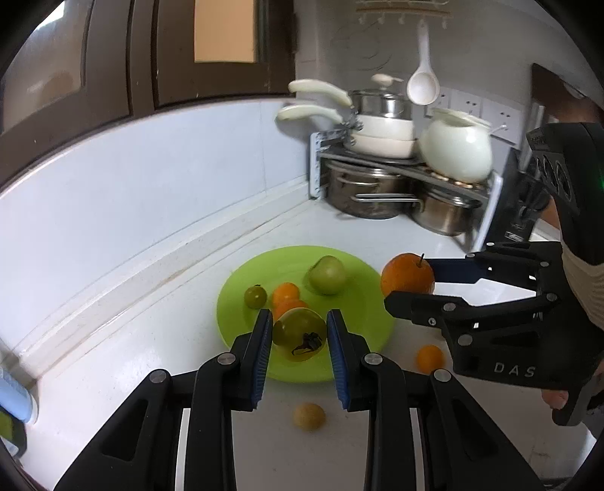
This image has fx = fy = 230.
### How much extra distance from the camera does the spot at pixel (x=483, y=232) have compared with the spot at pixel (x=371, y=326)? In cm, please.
8 cm

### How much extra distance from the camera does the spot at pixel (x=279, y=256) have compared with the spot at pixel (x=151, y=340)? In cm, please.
11 cm

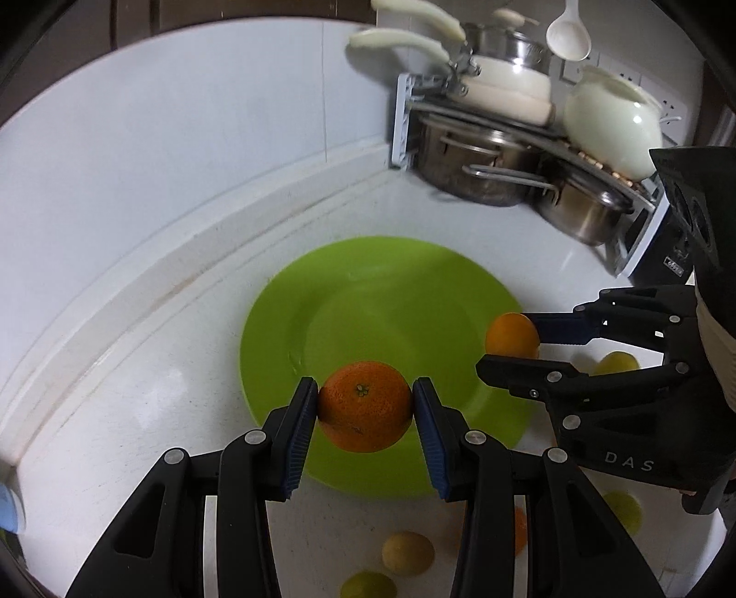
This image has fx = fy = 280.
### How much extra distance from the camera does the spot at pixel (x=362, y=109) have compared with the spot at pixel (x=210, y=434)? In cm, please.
17 cm

